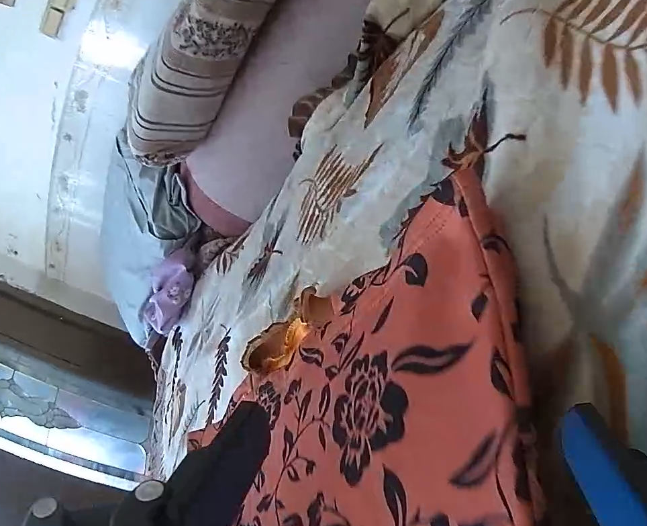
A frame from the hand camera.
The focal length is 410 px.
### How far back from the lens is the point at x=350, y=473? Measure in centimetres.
21 centimetres

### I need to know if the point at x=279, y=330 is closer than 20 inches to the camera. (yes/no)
Yes

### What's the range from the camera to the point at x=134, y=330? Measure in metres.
1.14 metres

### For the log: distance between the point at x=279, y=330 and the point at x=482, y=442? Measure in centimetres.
30 centimetres

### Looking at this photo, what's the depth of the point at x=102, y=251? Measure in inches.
48 inches

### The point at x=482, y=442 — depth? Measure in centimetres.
14 centimetres

